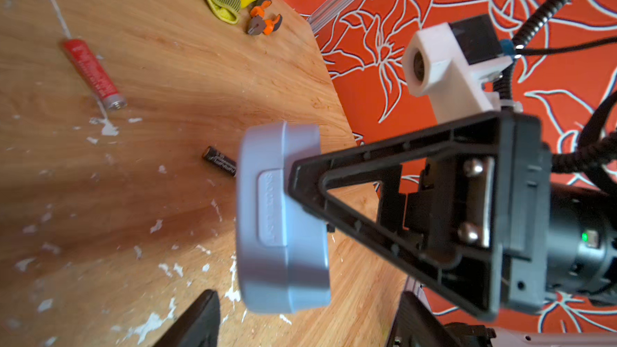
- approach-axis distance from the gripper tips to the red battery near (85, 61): 4.7 in
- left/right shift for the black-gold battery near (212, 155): left: 3.9 in
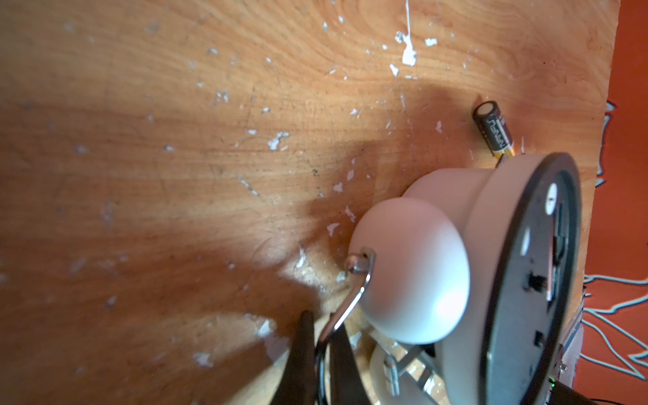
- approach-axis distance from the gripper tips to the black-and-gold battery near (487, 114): 3.6 in
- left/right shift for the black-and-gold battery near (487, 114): right: 4.1 in
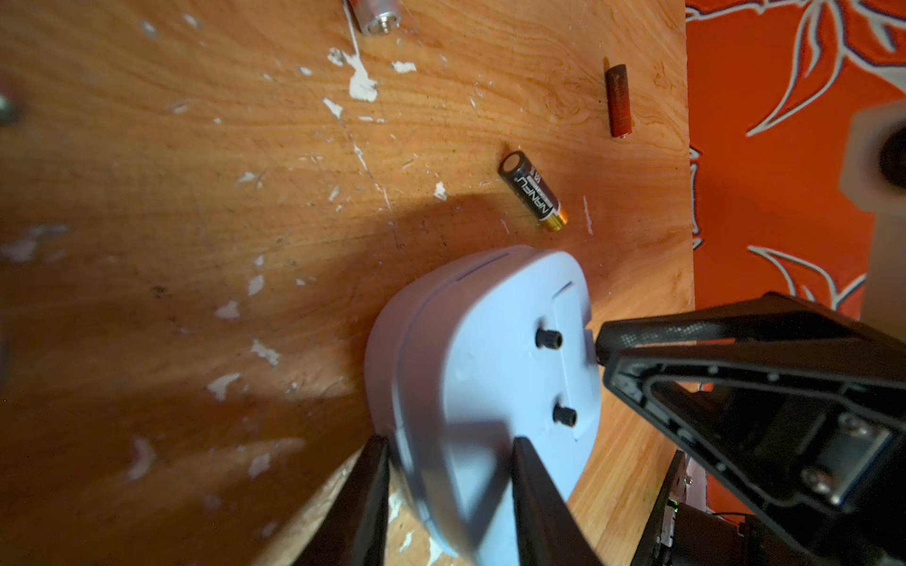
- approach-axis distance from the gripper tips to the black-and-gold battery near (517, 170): 3.5 in
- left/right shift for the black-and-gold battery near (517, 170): right: 1.1 in
